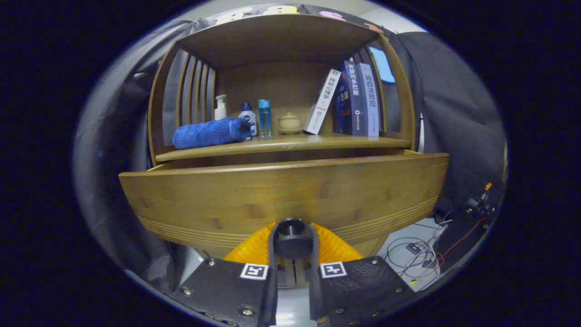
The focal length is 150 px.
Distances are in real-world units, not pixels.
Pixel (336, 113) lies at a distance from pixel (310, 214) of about 0.441 meters.
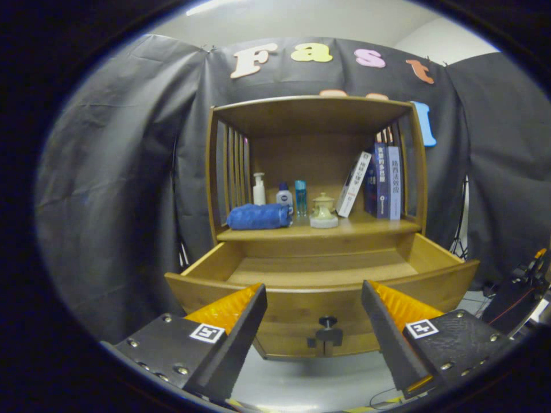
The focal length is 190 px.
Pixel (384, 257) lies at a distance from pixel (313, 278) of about 0.226 meters.
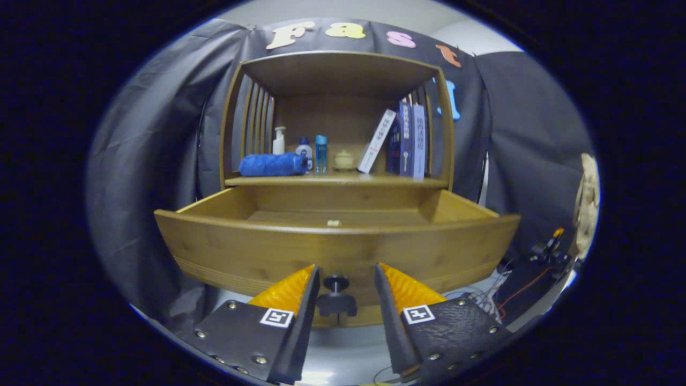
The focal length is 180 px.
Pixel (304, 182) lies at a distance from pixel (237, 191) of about 0.176 meters.
